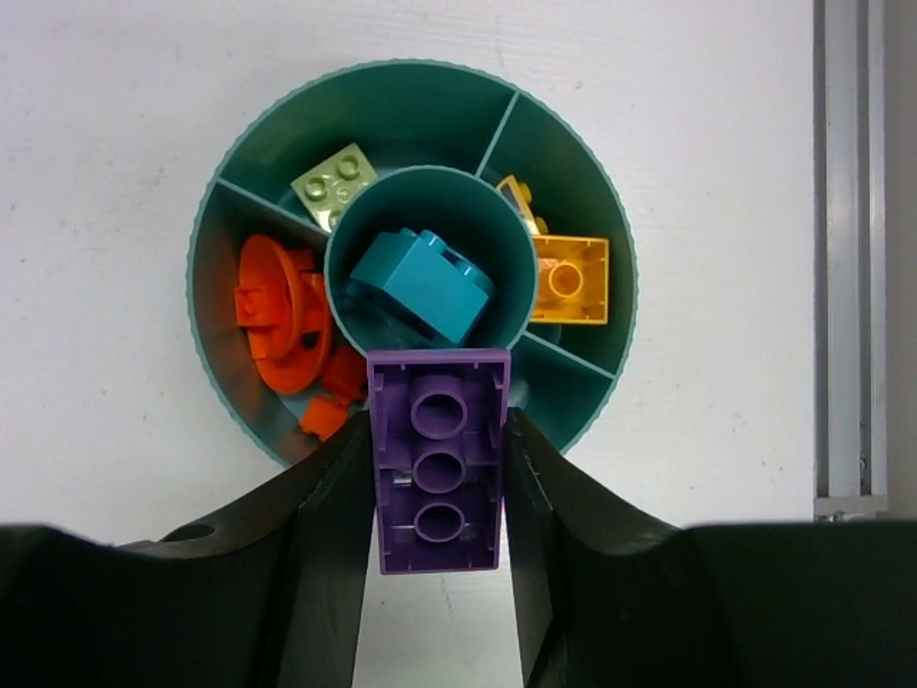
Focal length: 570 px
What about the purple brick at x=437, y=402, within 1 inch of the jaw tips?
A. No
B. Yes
B
